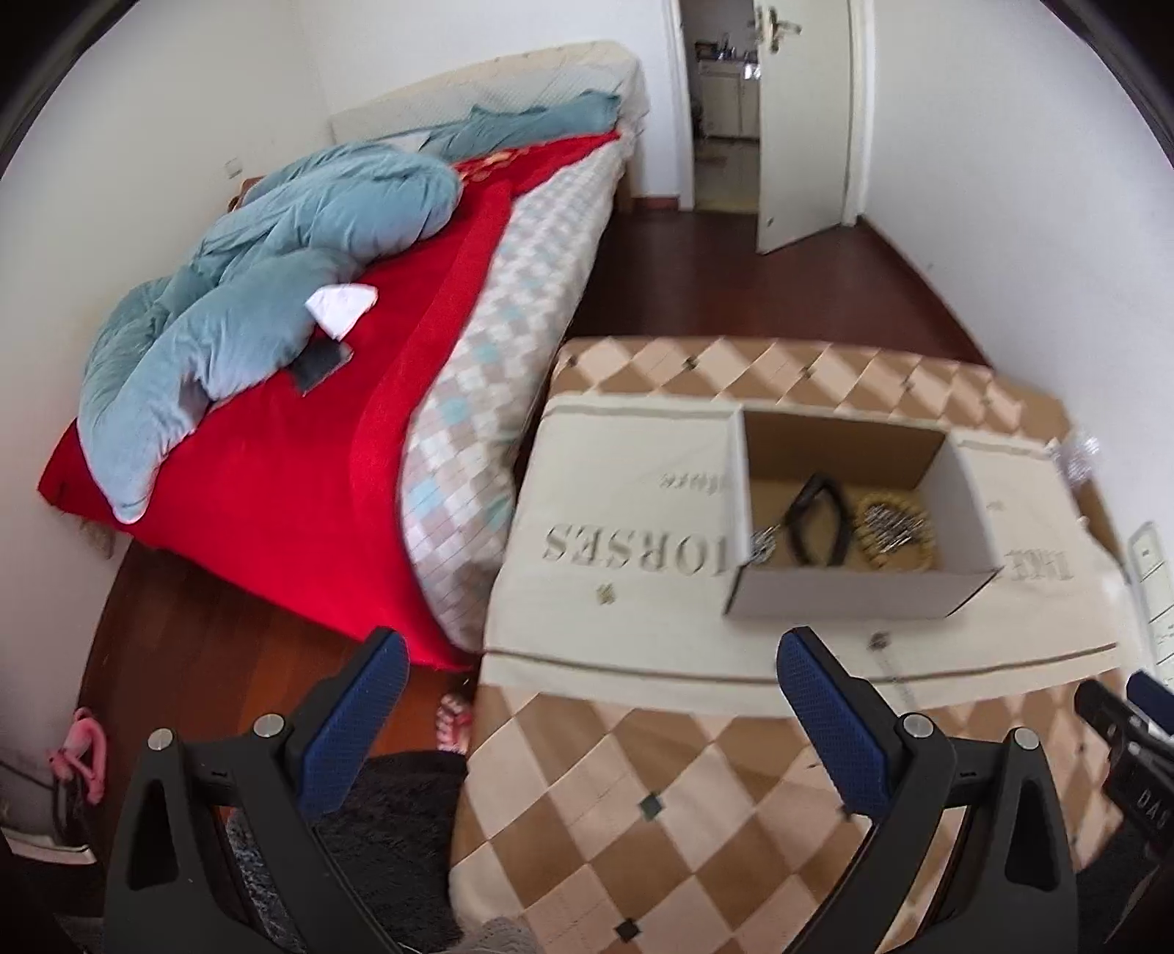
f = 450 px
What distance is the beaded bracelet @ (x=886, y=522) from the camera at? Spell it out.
Two hundred ninety-five millimetres.
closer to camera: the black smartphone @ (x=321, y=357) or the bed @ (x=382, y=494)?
The bed.
